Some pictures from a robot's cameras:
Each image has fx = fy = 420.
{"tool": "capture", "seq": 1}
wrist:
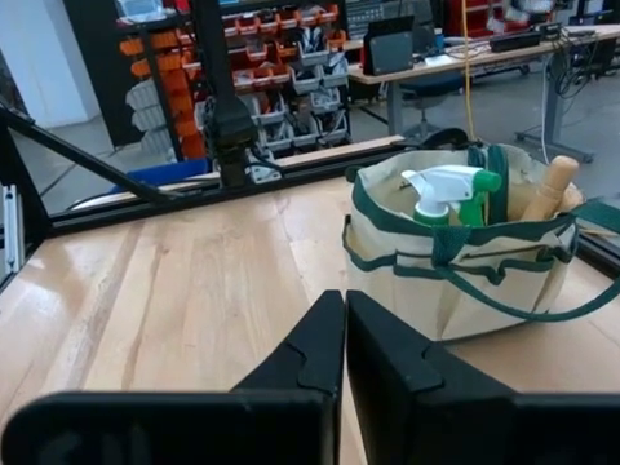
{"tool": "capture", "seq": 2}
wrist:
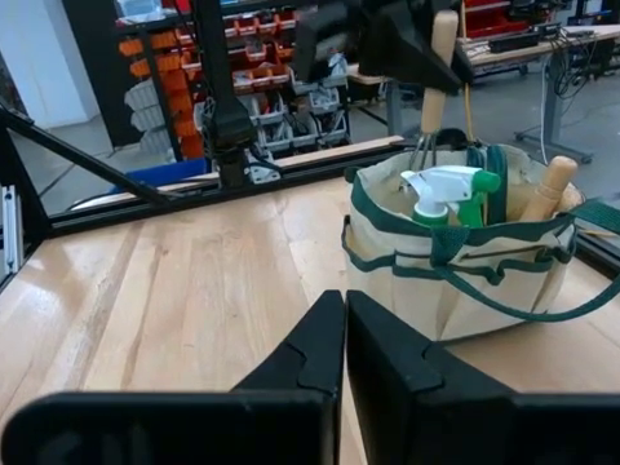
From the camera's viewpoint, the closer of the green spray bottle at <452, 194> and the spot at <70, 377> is the green spray bottle at <452, 194>.
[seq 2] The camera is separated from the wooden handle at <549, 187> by 0.301 metres.
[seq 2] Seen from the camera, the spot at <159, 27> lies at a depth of 2.358 metres.
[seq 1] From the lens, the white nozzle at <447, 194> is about 0.334 metres away.
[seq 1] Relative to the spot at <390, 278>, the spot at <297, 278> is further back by 0.183 metres.
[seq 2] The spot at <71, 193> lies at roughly 3.488 metres from the camera.
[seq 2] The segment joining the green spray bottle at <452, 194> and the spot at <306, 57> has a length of 0.153 metres.
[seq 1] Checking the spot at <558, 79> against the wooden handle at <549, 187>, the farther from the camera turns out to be the spot at <558, 79>.
